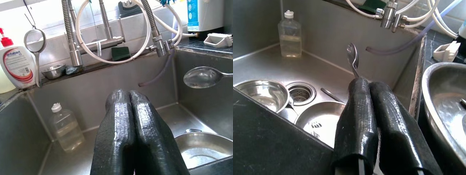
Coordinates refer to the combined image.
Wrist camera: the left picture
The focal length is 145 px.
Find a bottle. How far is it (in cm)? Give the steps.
Location: (65, 127)
Endpoints: (55, 130), (77, 121)
Span in pixels = √((77 - 55)² + (130 - 121)²) = 24 px
Actual span ≈ 7.5 cm
Distance = focal length · actual span / span in pixels = 145 · 7.5 / 24 = 45.3 cm
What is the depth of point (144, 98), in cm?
8.1
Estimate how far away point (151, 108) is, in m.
0.071
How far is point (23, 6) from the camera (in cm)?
48.0
